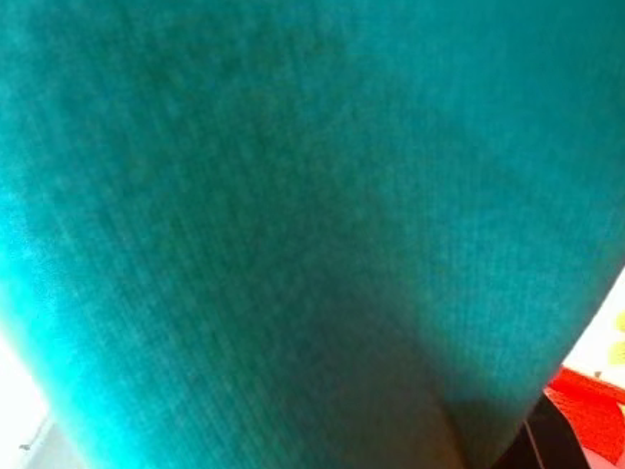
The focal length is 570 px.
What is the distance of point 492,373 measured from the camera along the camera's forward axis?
60 mm

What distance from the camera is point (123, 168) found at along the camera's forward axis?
5.2 centimetres

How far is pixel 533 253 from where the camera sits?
0.056 m

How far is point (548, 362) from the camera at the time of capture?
6.0 centimetres

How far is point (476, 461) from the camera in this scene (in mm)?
62

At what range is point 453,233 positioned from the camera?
0.183 ft

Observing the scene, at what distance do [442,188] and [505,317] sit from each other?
1.6cm

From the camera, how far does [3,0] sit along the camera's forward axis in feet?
0.159

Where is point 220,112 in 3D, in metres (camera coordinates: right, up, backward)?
(-0.008, 0.011, -0.053)

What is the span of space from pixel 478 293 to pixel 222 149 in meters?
0.029

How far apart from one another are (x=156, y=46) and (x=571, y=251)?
4.5cm

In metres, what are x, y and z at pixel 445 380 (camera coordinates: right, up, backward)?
(0.014, -0.016, -0.059)

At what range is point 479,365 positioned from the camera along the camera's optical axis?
60 mm

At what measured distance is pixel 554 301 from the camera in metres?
0.058

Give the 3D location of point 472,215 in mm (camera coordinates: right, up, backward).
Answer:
(16, 2, -55)
